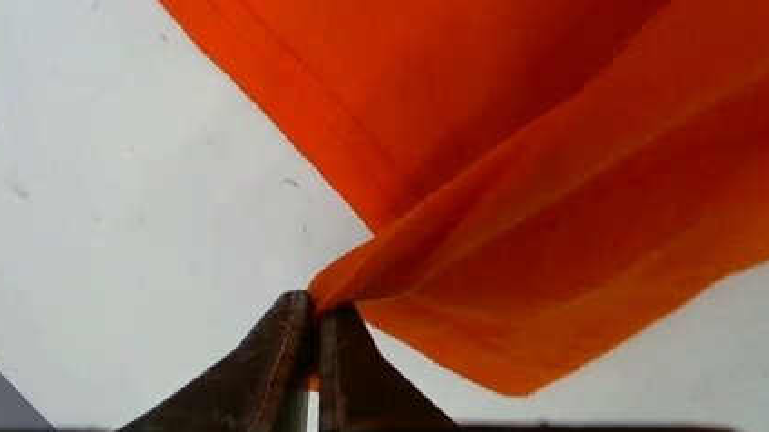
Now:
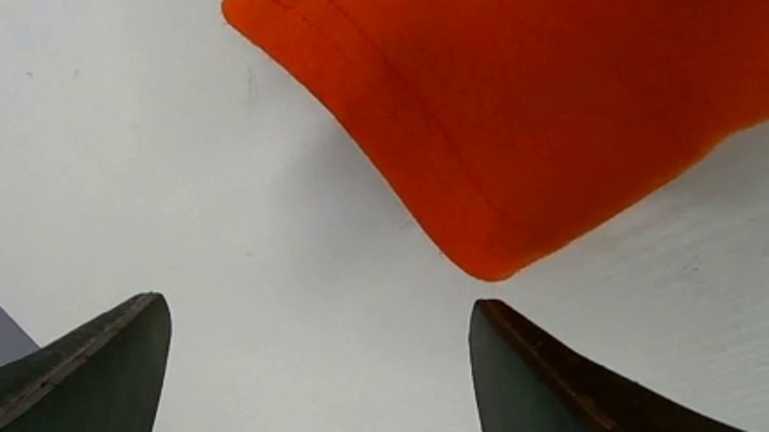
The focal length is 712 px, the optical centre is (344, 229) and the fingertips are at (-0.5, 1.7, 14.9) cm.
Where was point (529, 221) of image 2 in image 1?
[552, 352]
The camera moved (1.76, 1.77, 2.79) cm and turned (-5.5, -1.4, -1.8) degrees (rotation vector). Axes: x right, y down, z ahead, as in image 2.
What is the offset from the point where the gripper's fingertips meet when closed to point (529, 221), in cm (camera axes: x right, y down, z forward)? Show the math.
Same point in image 1: (552, 352)
Lens distortion: small
Without the rotation = (552, 352) rotated by (5.5, 1.4, 1.8) degrees = (565, 290)
Shift in y = 290 - 221 = 69 px
Pixels from centre = 290 - 229 = 61 px
Depth = (focal length * move down - pixels from centre * move ahead) / shift = (712 * 1.77 - 61 * 2.79) / 69 = (1260.24 - 170.19) / 69 = 1090.05 / 69 = 15.8 cm
Right of the camera = (x - centre x) * depth / focal length = (529 - 344) * 15.8 / 712 = 4.1 cm
Down from the camera = (y - centre y) * depth / focal length = (221 - 229) * 15.8 / 712 = -0.2 cm
Offset = (right, down, depth) - fingertips = (4.1, -0.2, 15.8) - (-0.5, 1.7, 14.9) = (4.6, -1.9, 0.9) cm
Would the fingertips close on that exact spot? no
